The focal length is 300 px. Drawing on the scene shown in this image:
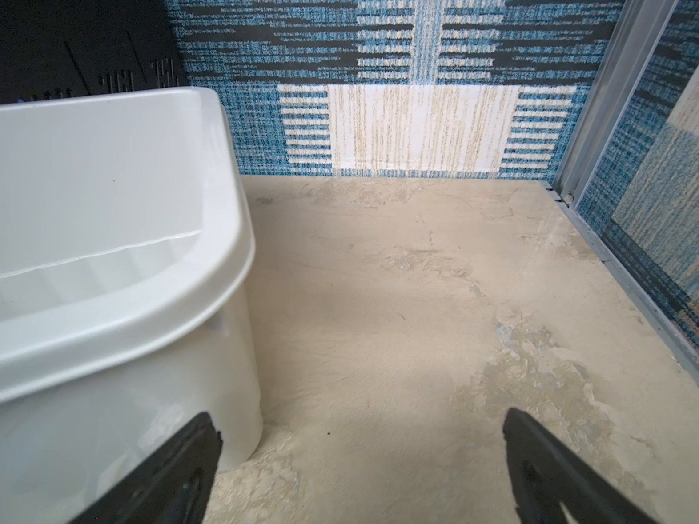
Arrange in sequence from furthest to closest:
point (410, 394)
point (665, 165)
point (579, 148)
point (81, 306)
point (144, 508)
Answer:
point (579, 148), point (665, 165), point (410, 394), point (81, 306), point (144, 508)

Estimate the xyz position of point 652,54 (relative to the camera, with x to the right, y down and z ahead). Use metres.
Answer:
(0.337, -0.215, 0.318)

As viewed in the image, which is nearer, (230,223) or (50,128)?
(230,223)

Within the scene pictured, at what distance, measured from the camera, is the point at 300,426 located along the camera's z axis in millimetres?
192

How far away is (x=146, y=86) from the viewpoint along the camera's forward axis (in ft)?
1.158

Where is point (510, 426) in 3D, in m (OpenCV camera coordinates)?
(0.051, 0.049, 0.093)

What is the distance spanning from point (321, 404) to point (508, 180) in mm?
393

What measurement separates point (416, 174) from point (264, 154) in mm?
247

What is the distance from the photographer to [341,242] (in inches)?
13.19

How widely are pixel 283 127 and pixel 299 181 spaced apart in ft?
0.283

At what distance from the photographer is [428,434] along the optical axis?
18.5cm

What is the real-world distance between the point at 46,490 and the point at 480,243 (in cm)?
35.4

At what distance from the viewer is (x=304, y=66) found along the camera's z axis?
409 millimetres

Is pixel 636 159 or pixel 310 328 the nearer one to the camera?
pixel 310 328

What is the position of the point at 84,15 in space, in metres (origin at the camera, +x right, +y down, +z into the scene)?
(-0.236, -0.205, 0.275)

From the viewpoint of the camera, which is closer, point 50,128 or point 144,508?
point 144,508

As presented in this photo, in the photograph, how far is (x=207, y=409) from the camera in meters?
0.136

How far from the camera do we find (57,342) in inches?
3.47

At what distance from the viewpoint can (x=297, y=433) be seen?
0.620ft

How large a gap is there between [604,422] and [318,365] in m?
0.192

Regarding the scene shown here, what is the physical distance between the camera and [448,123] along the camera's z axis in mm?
434

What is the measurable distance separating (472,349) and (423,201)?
217 mm

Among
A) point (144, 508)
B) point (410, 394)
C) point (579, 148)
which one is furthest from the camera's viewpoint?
point (579, 148)
